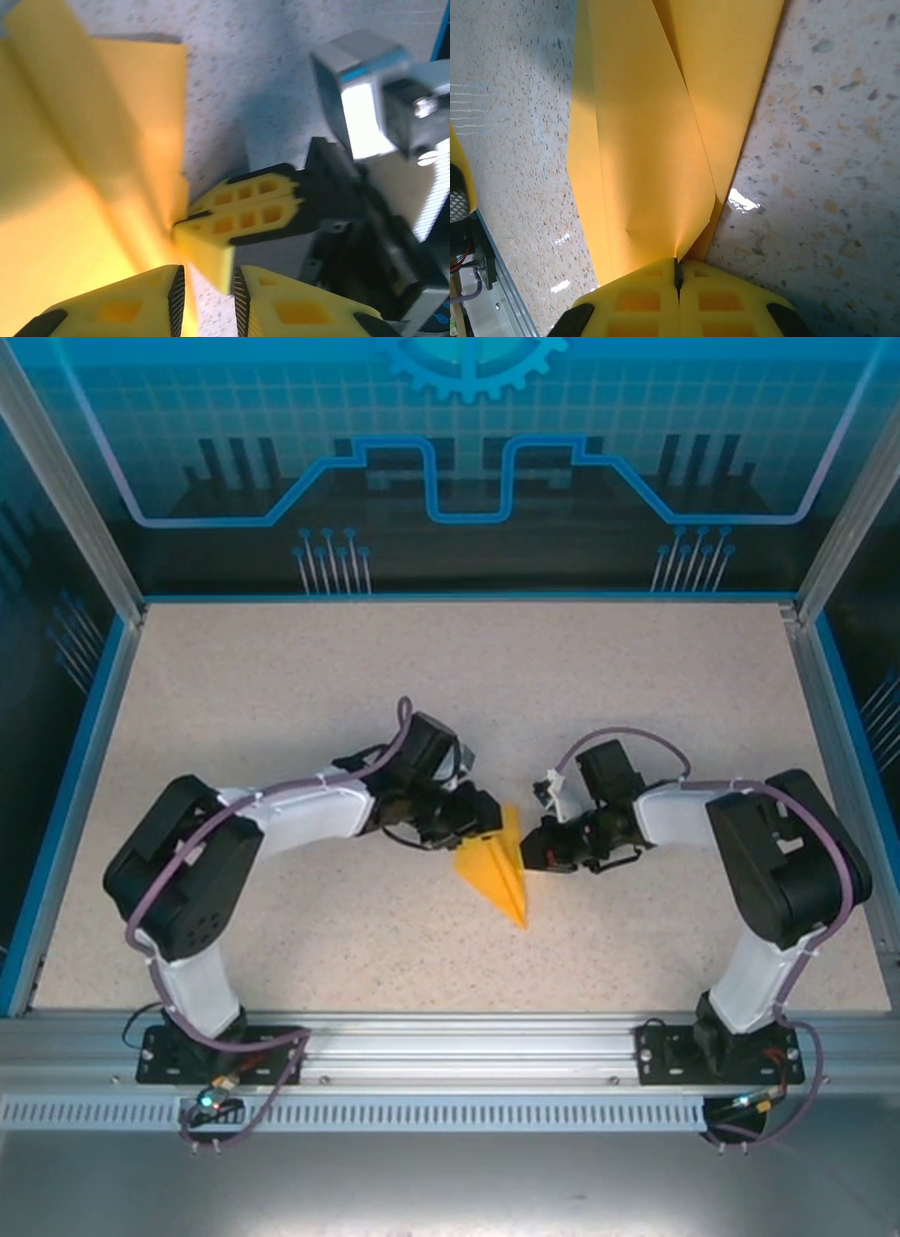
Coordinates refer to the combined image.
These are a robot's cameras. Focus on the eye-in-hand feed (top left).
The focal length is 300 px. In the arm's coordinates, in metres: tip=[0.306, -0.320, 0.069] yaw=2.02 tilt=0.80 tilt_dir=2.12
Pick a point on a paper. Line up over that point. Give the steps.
Paper: at (76, 178)
Going straight down, the gripper lands at: (128, 220)
Error right in the picture ≈ -0.014 m
Error up in the picture ≈ 0.021 m
Picture right, in the arm's axes = (cos(yaw), sin(yaw)) = (cos(2.02), sin(2.02)) = (-0.434, 0.901)
Picture up, in the arm's axes = (-sin(yaw), cos(yaw)) = (-0.901, -0.434)
Move = error right * picture right + error up * picture up = -0.014 * (-0.434, 0.901) + 0.021 * (-0.901, -0.434) = (-0.013, -0.022) m
Goal = tip + move = (0.306, -0.320) + (-0.013, -0.022) = (0.293, -0.342) m
Length of the move = sqrt((-0.013)^2 + (-0.022)^2) = 0.026 m
Lined up already (within 0.02 m)? 0.026 >= 0.02, so no
